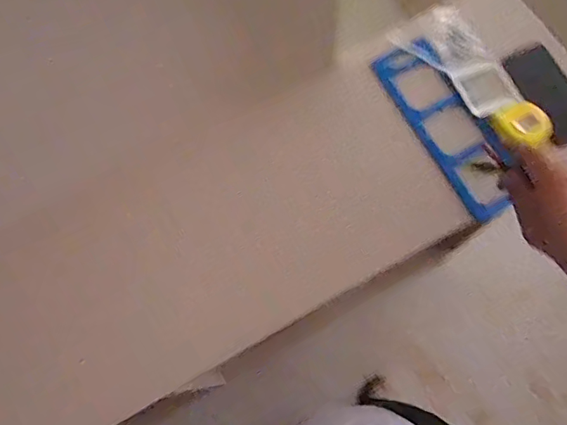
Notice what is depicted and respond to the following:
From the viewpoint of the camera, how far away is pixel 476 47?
71.4cm

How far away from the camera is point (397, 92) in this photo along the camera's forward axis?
2.287 ft

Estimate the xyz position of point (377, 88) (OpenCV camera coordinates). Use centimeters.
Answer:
(14.9, -19.1, 71.5)

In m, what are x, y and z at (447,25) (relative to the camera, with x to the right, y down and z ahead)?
(0.263, -0.293, 0.726)

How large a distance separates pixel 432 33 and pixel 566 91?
22.2 cm

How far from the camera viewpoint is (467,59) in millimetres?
718

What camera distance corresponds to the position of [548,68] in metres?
0.70

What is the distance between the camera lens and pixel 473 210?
2.137 feet

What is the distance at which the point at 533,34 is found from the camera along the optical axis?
0.76 m

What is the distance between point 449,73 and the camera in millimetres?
706

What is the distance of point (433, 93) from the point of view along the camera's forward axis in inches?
27.97

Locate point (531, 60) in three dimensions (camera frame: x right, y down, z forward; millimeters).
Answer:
(393, -238, 714)

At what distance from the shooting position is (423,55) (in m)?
0.71
